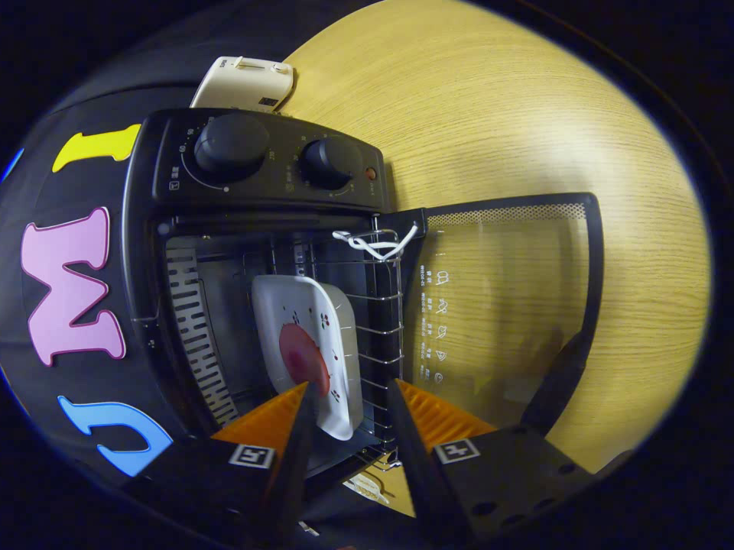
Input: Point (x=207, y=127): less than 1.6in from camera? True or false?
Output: False.
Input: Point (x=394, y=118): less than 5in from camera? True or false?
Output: False.
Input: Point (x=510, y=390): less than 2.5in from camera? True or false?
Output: False.
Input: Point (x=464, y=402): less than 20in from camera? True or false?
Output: True.
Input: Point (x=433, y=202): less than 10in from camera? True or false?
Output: True.
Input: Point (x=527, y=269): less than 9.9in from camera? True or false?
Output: True.
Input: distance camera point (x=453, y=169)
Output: Around 6.9in.
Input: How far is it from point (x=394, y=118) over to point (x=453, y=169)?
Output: Around 3.8in.
